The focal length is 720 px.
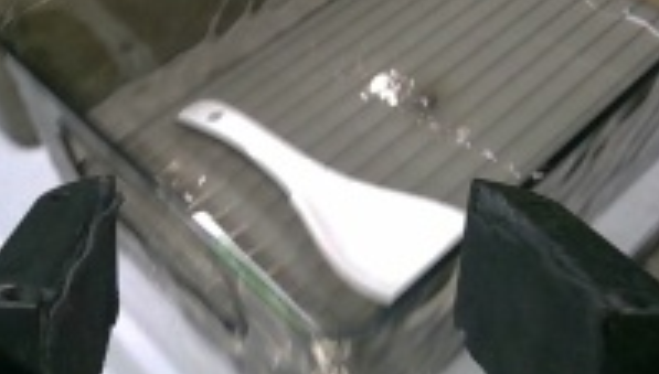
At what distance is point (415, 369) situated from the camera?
0.198m

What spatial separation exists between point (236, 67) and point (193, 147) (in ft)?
0.157

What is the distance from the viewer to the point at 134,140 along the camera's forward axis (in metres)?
0.282

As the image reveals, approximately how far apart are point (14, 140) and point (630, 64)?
0.251 meters

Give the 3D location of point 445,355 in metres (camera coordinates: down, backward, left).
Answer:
(0.048, -0.214, -0.032)

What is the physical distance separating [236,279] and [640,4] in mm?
247

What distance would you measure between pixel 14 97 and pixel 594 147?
0.198m

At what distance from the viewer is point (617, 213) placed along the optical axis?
0.857 ft

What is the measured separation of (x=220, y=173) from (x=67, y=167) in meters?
0.060

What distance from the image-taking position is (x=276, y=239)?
253 mm

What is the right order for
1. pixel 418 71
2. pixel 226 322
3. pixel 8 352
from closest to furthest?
1. pixel 8 352
2. pixel 226 322
3. pixel 418 71

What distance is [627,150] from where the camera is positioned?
0.228 meters

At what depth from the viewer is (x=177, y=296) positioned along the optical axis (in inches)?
8.88

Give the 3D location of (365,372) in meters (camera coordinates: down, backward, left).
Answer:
(0.042, -0.167, -0.008)

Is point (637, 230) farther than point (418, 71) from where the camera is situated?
No

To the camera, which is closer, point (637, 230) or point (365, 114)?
point (637, 230)

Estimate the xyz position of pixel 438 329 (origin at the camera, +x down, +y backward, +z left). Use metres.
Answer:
(0.036, -0.189, -0.027)

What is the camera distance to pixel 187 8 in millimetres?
291

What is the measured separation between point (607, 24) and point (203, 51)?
0.172m

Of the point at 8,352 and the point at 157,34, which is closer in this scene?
the point at 8,352

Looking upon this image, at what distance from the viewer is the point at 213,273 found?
18.7 centimetres

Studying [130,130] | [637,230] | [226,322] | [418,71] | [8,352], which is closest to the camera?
[8,352]

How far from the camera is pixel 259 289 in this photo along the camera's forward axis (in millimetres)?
160
